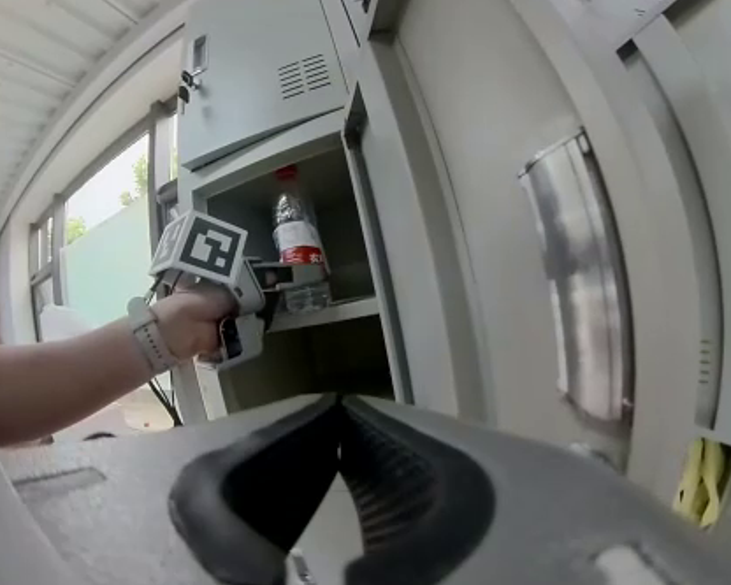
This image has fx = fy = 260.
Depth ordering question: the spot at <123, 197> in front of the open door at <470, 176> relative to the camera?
No.
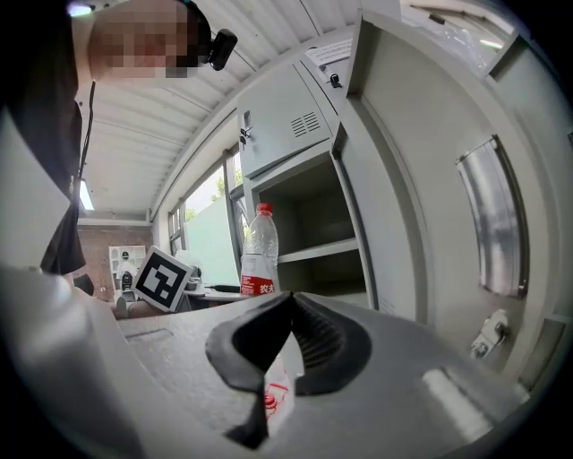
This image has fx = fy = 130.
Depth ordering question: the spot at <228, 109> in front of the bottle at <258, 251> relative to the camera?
No.
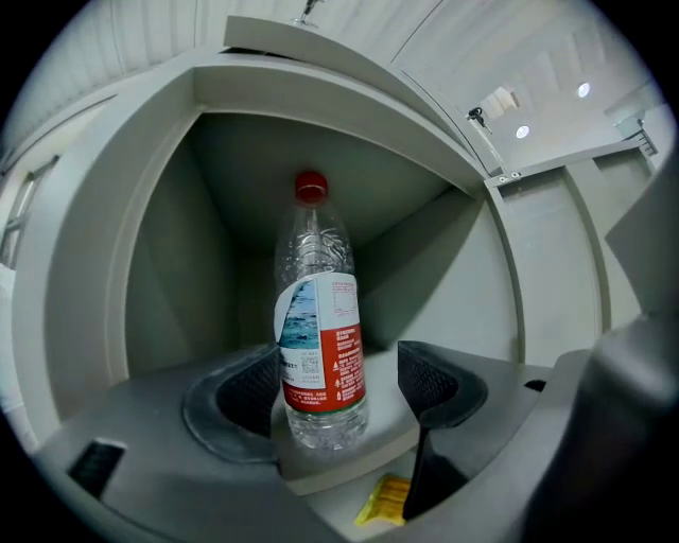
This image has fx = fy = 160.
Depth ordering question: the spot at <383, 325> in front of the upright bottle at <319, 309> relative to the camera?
No.
